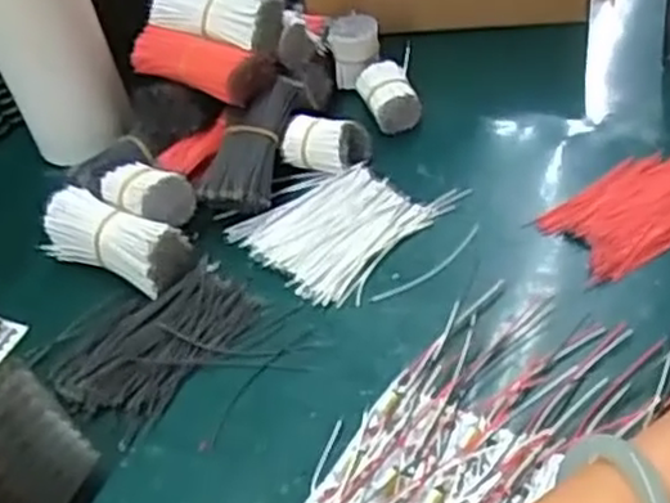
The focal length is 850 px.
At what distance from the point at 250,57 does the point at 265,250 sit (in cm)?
11.5

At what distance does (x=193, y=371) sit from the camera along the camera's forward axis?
0.454m

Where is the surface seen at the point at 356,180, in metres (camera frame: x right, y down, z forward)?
(0.014, -0.044, 0.520)

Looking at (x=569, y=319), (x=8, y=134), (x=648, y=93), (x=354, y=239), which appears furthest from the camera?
(x=8, y=134)

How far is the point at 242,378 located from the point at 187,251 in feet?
0.292

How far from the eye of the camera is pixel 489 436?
393 millimetres

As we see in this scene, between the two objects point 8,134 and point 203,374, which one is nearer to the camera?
point 203,374

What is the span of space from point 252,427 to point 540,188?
22.0 centimetres

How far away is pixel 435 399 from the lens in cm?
41.4

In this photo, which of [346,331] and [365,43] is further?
[365,43]

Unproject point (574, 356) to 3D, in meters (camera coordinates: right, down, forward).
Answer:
(0.120, 0.053, 0.417)

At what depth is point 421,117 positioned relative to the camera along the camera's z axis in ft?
1.851

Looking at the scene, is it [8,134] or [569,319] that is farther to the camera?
[8,134]

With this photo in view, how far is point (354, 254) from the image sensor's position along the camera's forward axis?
487 mm

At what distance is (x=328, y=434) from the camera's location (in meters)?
0.420

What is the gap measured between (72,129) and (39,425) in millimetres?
239

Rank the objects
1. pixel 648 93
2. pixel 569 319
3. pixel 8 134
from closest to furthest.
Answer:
pixel 569 319 → pixel 648 93 → pixel 8 134

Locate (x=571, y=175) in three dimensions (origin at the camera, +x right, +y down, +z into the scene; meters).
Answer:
(0.146, -0.047, 0.509)

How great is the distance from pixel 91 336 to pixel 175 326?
43mm

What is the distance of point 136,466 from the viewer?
1.393 feet

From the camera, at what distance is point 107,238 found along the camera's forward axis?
1.625 ft

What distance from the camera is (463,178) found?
1.726ft

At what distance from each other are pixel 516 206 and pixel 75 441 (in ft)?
0.868
